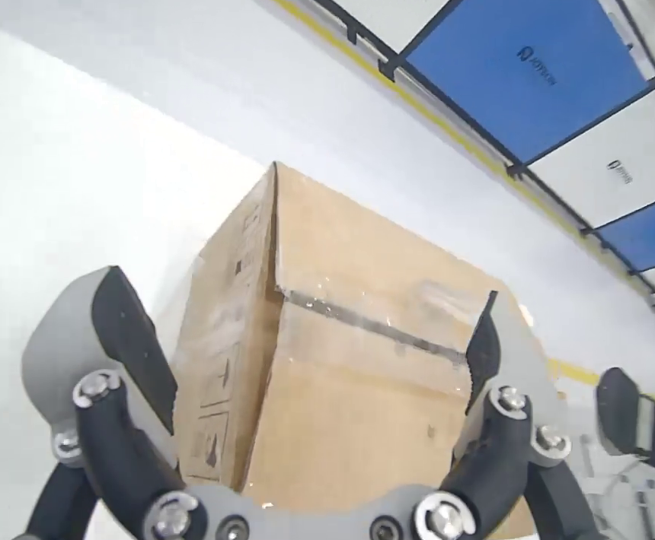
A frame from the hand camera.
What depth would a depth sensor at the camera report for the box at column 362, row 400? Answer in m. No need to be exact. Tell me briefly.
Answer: Around 0.2 meters.
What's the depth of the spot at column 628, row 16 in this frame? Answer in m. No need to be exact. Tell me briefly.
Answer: Estimated at 2.1 meters.
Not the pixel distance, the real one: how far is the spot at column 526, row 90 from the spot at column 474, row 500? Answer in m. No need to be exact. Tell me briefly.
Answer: Straight line: 3.1 meters.
